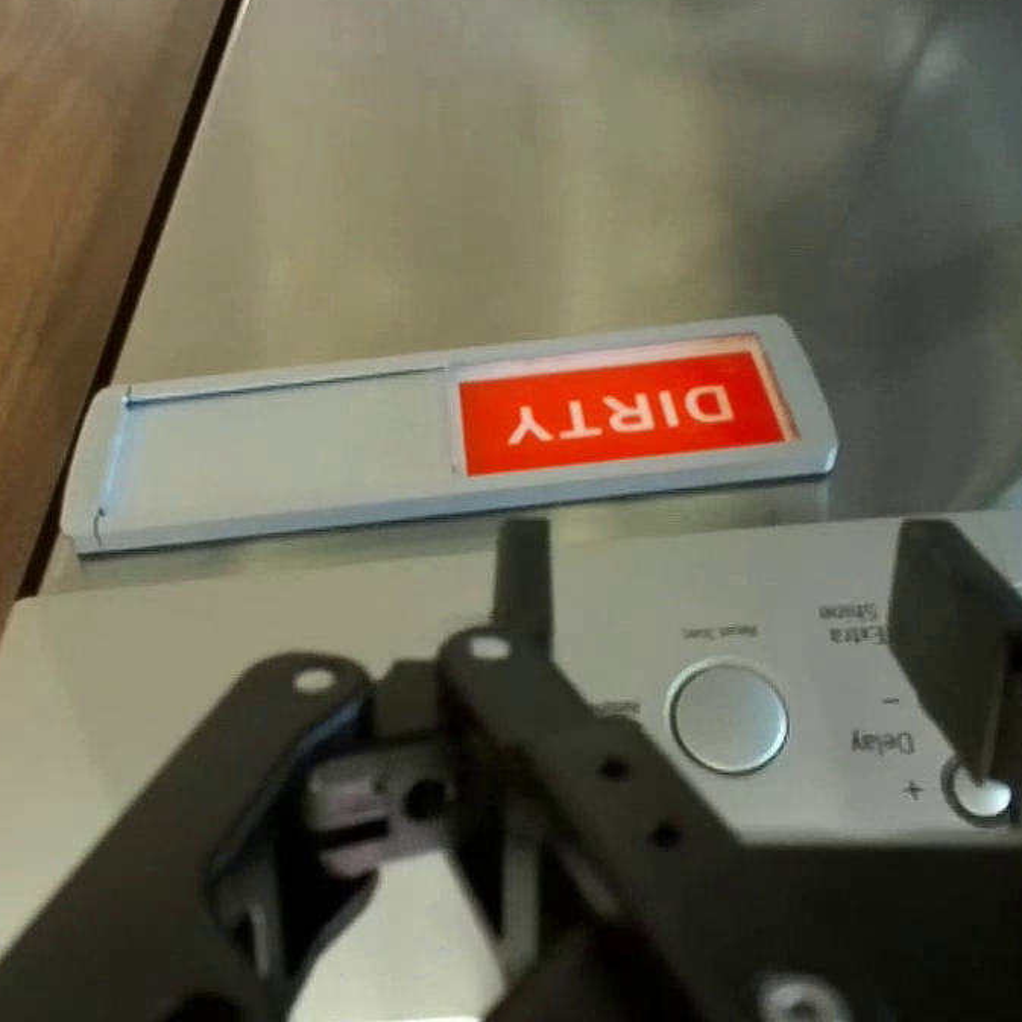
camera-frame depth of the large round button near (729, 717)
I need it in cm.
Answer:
Around 20.5 centimeters.
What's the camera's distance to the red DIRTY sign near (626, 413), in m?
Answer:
Around 0.267 meters.
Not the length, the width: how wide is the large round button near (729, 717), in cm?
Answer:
Around 2.1 centimeters.
